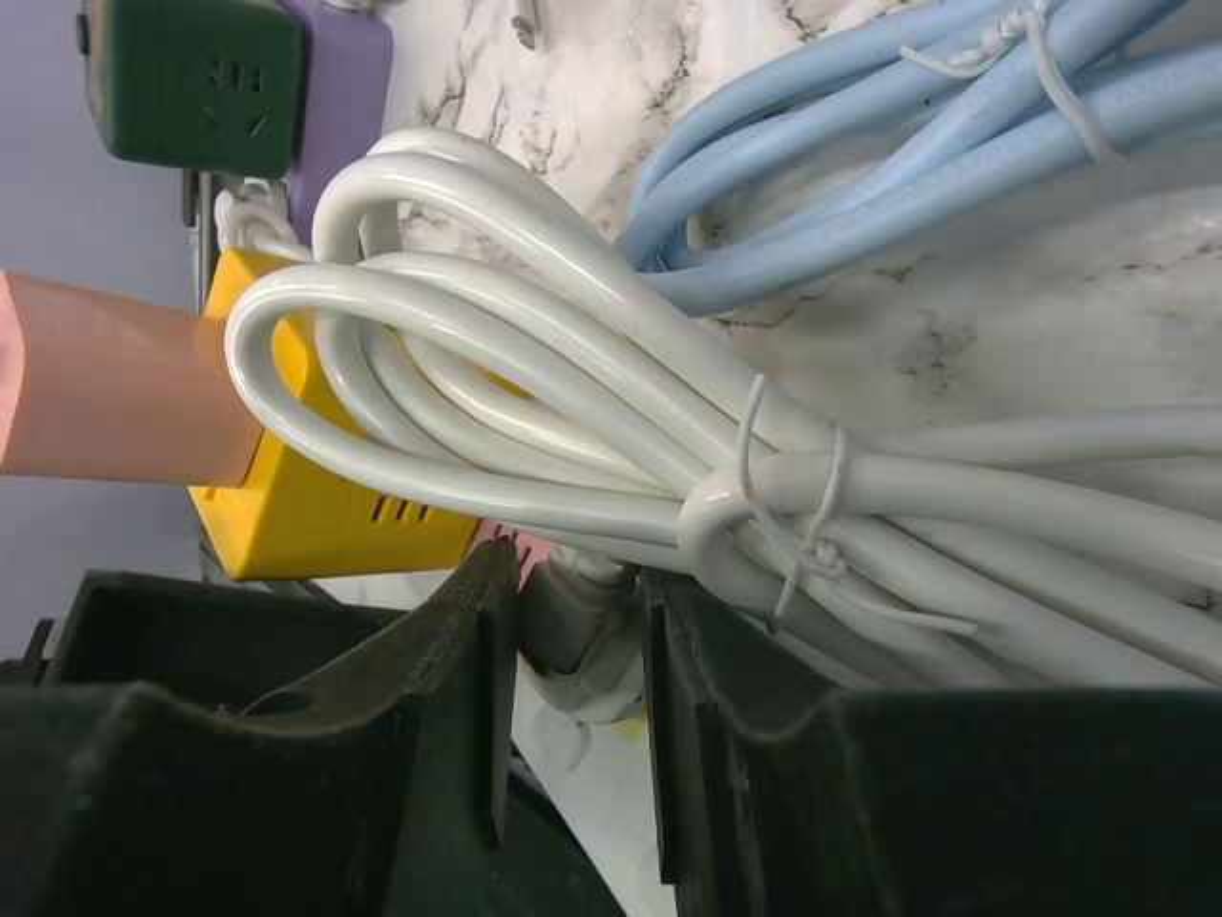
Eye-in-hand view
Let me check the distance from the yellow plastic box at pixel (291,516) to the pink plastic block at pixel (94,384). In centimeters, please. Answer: 4.4
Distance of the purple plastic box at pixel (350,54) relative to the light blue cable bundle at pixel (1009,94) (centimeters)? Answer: 25.8
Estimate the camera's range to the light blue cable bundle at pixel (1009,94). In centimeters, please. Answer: 8.4
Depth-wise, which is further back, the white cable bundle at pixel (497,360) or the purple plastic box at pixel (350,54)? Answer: purple plastic box
